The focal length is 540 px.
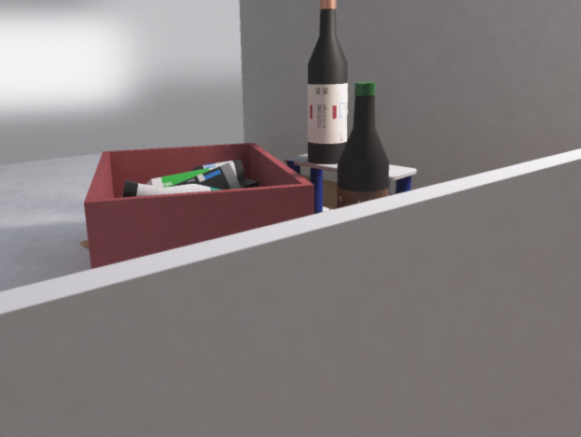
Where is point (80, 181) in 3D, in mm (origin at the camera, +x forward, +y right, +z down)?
(1550, -616, -108)

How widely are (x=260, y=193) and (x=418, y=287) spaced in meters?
0.410

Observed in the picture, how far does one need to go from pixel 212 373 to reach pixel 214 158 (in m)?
0.862

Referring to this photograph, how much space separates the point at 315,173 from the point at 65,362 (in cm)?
95.3

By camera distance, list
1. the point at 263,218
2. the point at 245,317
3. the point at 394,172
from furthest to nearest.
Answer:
1. the point at 394,172
2. the point at 263,218
3. the point at 245,317

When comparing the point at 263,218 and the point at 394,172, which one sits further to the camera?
the point at 394,172

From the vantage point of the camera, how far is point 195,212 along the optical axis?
2.294 feet

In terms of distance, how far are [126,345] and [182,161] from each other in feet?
2.876

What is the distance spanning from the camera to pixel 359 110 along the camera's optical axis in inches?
30.19

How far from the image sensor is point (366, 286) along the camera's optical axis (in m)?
0.299

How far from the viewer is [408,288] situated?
324 mm

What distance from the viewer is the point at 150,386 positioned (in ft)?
0.737

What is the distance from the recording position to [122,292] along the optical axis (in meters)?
0.207

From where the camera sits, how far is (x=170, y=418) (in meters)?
0.235

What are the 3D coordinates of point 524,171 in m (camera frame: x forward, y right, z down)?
(0.388, 0.166, -0.034)

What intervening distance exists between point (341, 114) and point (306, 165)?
120mm

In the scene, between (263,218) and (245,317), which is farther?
(263,218)

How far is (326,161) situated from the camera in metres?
1.030

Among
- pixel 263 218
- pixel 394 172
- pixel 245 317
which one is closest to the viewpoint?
pixel 245 317

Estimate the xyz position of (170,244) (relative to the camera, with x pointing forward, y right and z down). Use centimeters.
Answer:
(70.2, -15.8, 3.4)

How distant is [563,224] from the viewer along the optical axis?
1.432 ft

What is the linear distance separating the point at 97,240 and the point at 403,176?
1.731 feet
